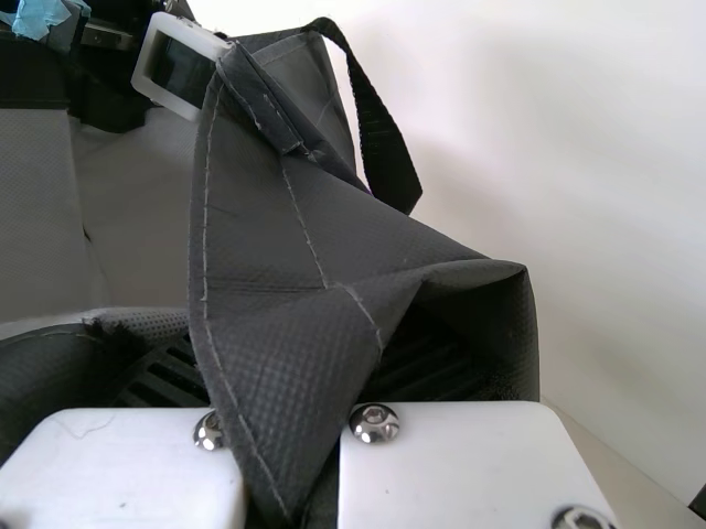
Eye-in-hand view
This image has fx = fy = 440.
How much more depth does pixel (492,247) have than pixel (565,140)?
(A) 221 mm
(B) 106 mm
(B) 106 mm
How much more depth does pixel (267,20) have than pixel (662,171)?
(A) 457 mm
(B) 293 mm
(B) 293 mm
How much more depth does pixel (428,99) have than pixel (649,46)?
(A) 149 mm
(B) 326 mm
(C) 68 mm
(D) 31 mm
(A) 149 mm
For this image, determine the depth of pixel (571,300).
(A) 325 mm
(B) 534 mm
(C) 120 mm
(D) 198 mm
(A) 325 mm
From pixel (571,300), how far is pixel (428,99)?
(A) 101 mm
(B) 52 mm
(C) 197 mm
(C) 197 mm
